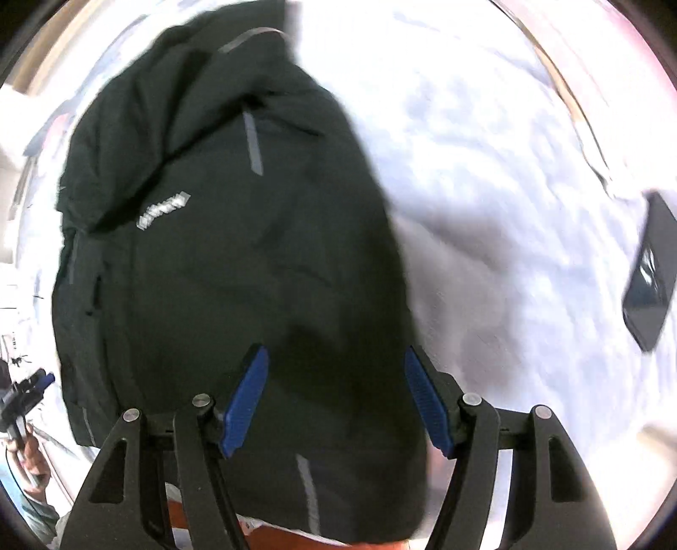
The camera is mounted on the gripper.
Q1. Tell me if pixel x=422, y=363 is farther away than pixel x=514, y=132.
A1. no

Q2. depth of pixel x=466, y=301
Answer in cm.
A2. about 16.8 cm

Q3. What's the depth of pixel x=403, y=163 in this frame in cm?
A3. about 18.1 cm

